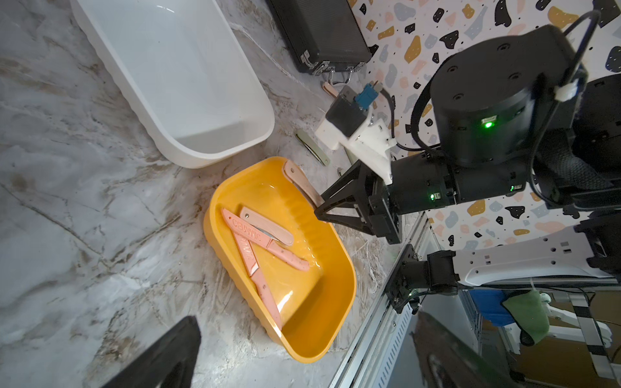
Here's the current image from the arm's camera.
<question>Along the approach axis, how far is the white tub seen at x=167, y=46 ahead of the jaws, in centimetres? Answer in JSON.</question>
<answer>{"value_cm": 30.1}</answer>
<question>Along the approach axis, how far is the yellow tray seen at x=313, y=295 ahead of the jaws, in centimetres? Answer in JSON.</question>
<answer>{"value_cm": 19.4}</answer>
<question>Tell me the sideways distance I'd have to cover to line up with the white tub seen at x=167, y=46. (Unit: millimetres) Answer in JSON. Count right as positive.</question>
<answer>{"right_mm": -195}</answer>
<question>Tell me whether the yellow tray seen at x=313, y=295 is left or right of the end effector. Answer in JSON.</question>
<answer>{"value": "right"}</answer>
